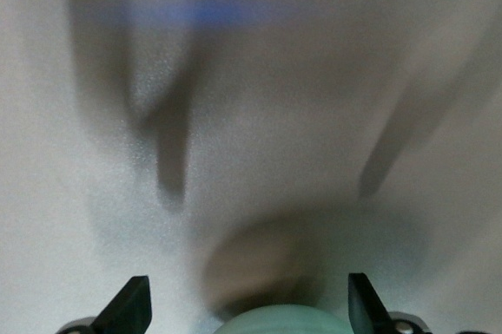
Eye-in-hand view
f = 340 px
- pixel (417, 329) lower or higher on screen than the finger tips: lower
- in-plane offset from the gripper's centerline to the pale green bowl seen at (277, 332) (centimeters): 1.3 to the right, then 3.2 down
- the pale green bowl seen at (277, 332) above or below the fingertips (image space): below
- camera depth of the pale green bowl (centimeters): 17.2
